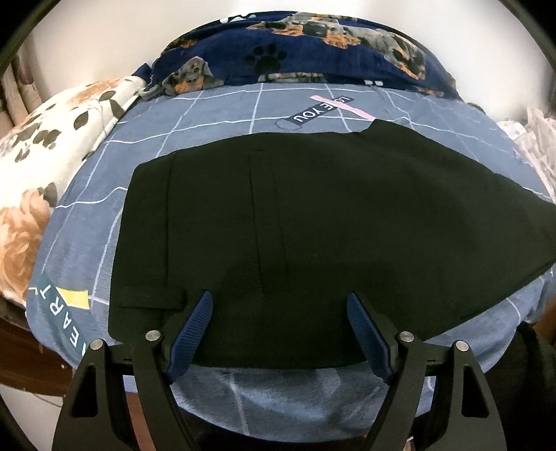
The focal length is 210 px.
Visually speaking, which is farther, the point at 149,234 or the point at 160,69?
the point at 160,69

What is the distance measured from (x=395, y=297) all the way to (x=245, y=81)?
0.429 metres

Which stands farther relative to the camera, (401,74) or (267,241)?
(401,74)

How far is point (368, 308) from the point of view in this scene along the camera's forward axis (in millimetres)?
88

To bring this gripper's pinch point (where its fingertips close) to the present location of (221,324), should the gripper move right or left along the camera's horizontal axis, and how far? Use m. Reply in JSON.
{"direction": "left", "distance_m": 0.030}

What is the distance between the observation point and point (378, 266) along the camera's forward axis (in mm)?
121

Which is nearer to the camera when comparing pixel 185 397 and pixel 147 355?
pixel 147 355

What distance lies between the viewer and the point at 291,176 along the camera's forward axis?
0.153 metres

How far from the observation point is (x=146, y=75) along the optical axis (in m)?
0.377

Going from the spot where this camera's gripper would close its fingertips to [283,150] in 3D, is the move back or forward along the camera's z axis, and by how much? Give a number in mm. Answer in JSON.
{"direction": "forward", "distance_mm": 36}

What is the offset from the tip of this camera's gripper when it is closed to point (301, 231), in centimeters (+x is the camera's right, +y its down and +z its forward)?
(1.4, -3.7, 0.2)

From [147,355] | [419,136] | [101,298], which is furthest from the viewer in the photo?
[419,136]

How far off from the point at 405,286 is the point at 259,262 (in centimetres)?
9.3

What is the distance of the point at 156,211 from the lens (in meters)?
0.138

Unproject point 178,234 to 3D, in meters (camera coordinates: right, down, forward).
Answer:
(-0.066, 0.000, 0.131)

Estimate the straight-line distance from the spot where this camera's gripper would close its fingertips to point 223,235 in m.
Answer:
0.048

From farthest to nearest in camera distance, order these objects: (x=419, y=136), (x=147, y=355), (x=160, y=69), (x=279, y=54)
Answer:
(x=160, y=69), (x=279, y=54), (x=419, y=136), (x=147, y=355)

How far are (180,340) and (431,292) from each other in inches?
5.72

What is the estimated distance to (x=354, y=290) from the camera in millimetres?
105

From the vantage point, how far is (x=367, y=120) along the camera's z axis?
0.255m

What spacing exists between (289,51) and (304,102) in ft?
0.475

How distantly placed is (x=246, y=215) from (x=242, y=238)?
0.055ft

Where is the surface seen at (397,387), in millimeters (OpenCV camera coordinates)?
(36, 46, 44)

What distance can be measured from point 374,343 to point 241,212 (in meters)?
0.108

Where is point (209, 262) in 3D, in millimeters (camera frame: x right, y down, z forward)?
(-41, 17, 123)

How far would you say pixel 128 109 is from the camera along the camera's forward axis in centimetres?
33.9

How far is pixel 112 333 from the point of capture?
0.091 meters
